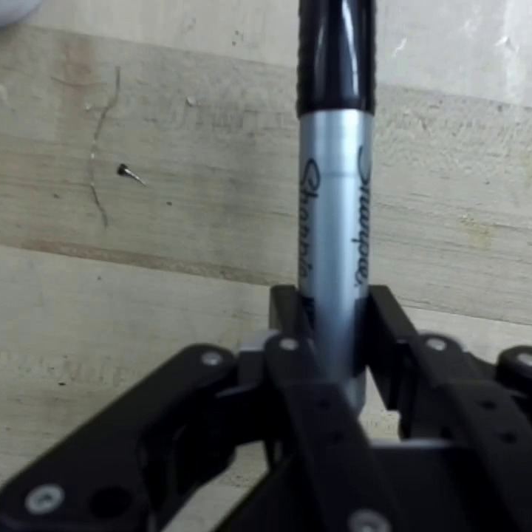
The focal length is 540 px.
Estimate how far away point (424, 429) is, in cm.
11.8
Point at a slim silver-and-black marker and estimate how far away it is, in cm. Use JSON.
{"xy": [324, 128], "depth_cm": 15.0}
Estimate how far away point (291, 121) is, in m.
0.228
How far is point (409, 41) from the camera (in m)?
0.227
